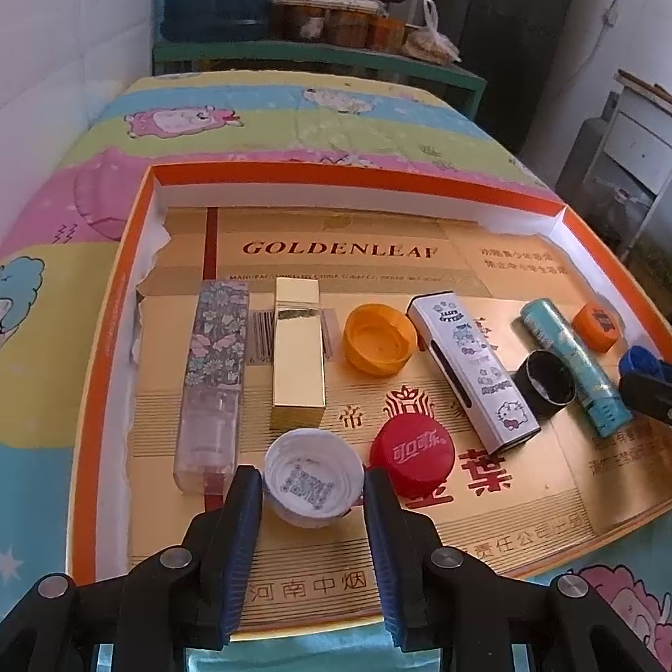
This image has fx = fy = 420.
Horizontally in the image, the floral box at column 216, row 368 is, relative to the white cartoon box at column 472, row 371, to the left.
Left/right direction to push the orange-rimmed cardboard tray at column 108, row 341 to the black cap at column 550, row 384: right.
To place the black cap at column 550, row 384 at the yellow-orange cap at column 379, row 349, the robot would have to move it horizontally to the left in the image.
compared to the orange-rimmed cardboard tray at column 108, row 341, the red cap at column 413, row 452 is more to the right in this shot.
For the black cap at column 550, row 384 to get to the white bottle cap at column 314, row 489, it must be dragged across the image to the left.
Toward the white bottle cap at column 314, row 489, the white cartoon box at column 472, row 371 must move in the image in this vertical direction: down.
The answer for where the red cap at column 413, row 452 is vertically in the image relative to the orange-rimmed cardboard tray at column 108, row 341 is down.
